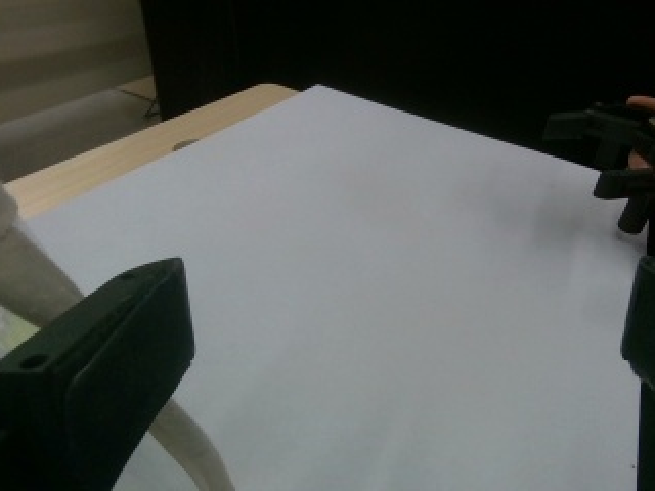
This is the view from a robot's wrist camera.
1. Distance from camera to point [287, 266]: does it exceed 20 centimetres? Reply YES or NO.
YES.
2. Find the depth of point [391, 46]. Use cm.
88 centimetres.
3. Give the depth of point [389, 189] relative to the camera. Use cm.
49 centimetres.
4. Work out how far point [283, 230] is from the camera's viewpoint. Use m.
0.42 metres.
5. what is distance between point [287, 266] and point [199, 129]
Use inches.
12 inches.
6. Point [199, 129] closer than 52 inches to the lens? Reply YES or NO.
YES.
